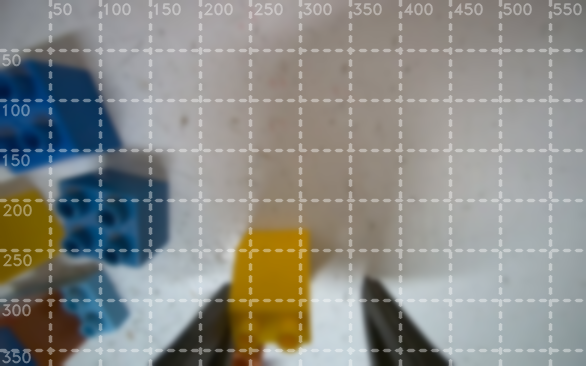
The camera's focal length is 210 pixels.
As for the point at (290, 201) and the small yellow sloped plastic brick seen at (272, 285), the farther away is the point at (290, 201).
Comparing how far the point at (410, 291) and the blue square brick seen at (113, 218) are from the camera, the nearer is the blue square brick seen at (113, 218).
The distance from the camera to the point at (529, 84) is 8 cm.
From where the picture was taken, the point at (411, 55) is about 8 cm away.
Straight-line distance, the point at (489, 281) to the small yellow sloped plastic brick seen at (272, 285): 11 cm.
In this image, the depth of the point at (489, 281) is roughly 11 cm.
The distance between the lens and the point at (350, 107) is 9 cm.
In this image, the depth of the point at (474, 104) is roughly 8 cm.
